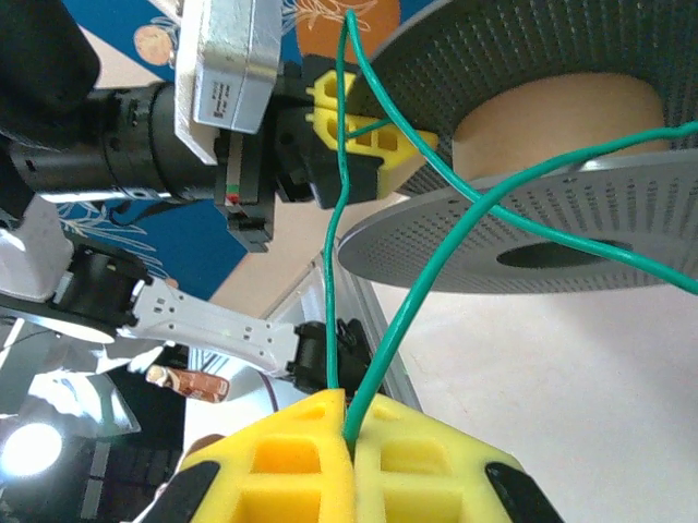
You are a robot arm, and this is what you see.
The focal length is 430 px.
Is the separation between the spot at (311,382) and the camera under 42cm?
no
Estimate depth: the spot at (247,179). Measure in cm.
~17.8cm
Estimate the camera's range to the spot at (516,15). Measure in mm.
~138mm
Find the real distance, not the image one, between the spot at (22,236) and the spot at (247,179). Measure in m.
~0.216m
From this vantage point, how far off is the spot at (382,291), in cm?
~69.5cm
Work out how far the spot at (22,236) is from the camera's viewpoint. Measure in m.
~0.293m
